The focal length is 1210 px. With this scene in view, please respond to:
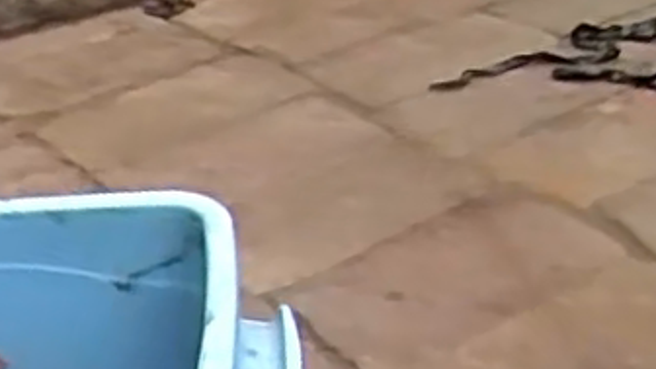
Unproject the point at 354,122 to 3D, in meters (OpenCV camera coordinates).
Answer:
(0.022, -0.052, 1.008)

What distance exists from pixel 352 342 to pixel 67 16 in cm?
61.6

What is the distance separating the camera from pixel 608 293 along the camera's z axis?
2.546 ft

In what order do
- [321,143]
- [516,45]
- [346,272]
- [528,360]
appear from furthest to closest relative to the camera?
[516,45]
[321,143]
[346,272]
[528,360]

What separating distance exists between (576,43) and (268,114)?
0.281m

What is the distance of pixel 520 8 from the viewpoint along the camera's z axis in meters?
1.165

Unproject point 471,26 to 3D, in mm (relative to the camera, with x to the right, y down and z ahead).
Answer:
(134, -148, 1133)

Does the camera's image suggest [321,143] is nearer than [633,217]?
No

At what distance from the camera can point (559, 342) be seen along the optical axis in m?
0.731

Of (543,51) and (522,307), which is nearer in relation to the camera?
(522,307)

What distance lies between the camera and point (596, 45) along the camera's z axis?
3.510 feet

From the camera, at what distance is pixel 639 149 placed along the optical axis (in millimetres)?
931

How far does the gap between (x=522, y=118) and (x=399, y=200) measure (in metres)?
0.154

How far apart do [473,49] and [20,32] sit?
1.471 ft

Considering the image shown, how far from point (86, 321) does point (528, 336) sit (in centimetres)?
27.7

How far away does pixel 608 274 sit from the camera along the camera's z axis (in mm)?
797

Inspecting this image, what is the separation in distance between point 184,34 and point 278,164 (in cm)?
30.6

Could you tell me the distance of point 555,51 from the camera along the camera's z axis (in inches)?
41.83

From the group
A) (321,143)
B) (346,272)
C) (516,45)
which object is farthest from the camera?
(516,45)

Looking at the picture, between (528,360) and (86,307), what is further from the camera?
(528,360)

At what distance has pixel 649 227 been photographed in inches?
32.87

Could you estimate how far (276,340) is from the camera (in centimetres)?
54.9

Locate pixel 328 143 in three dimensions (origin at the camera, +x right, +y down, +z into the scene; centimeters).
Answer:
(0.1, -3.3, 97.5)
